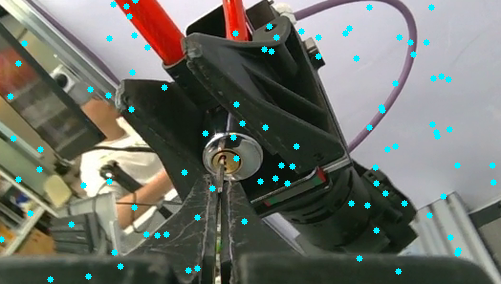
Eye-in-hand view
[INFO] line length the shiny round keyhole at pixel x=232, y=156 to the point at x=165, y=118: 0.030 m
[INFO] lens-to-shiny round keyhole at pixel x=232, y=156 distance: 0.159 m
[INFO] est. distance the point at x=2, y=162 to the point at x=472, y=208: 3.759 m
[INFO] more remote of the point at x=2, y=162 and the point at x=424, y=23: the point at x=2, y=162
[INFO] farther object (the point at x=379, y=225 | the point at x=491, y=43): the point at x=491, y=43
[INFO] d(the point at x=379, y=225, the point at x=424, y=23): 0.377 m
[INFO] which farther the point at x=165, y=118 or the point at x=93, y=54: the point at x=93, y=54
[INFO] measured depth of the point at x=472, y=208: 0.708 m
